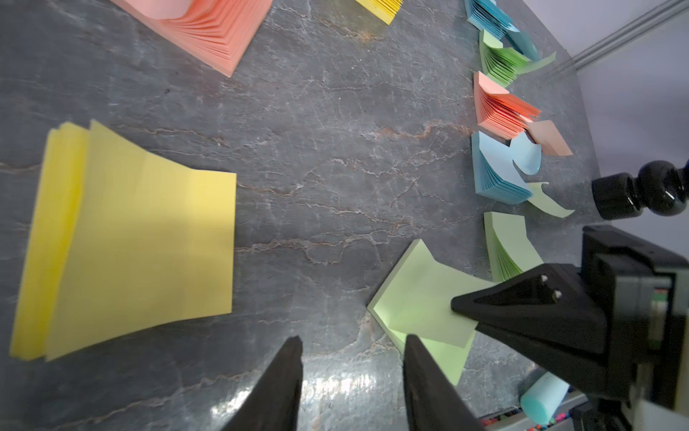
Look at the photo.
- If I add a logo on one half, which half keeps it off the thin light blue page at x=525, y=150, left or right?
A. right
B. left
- B.
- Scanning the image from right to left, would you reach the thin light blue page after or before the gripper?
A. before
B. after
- A.
